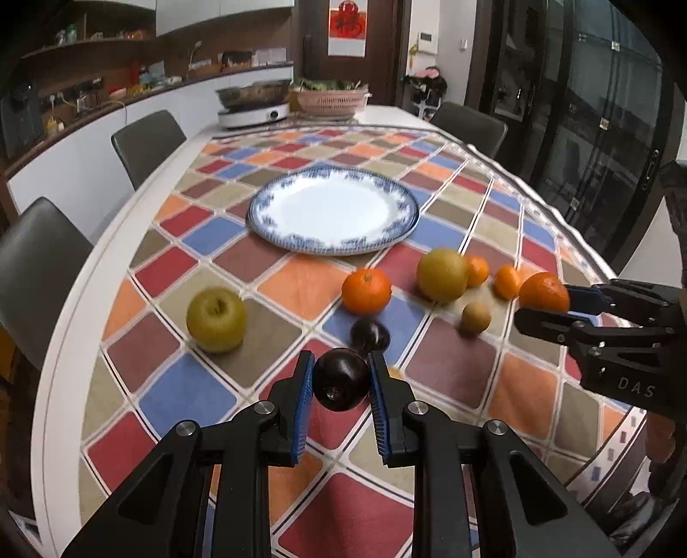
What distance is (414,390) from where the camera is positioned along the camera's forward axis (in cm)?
17.7

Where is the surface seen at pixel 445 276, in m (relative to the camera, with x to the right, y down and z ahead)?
(0.086, -0.012, 0.204)

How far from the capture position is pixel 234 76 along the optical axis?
1283 mm

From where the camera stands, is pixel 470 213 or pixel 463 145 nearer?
pixel 470 213

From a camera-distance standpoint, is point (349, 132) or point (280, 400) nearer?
point (280, 400)

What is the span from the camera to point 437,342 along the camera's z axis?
0.20 meters

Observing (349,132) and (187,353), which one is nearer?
(187,353)

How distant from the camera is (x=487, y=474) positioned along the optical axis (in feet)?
0.17

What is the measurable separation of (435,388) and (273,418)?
14.1 cm

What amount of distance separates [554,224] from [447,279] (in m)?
0.38

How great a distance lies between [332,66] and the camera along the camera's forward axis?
1.68 meters

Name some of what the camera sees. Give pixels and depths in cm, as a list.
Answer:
- blue-rimmed white plate (275, 229): 28.2 cm
- dark plum (341, 379): 10.2 cm
- green apple (215, 319): 16.6 cm
- colourful diamond-patterned cloth (193, 395): 16.5 cm
- yellow pear (441, 274): 20.6 cm
- pot (253, 102): 62.5 cm

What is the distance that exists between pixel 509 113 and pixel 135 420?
8.807 ft

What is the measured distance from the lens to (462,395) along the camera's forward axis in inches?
6.82

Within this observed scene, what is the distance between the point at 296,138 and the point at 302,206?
35.9 centimetres

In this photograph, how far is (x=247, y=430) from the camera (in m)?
0.07

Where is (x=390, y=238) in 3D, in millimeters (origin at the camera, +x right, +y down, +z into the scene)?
(52, -56, 272)

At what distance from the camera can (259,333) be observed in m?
0.21
